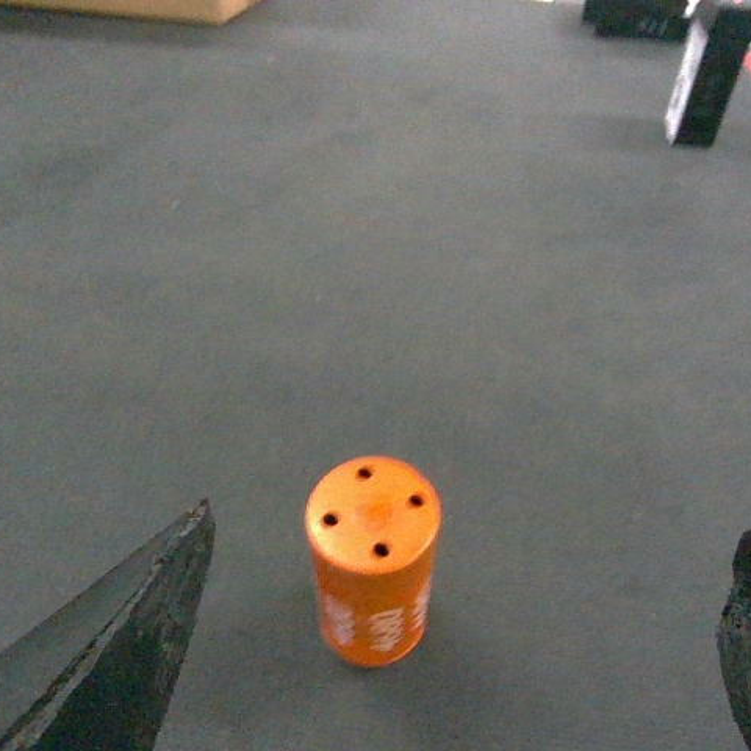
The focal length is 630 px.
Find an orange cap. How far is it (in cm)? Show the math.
Location: (371, 517)
Endpoints: (313, 561), (432, 561)
Apparent size = 432 - 313 = 119 px
Physical size ≈ 3.9 cm
Depth = focal length · physical size / apparent size = 630 · 3.9 / 119 = 20.6 cm
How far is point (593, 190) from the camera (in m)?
0.57
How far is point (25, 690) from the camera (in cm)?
6.4
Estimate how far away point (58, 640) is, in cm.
7.2
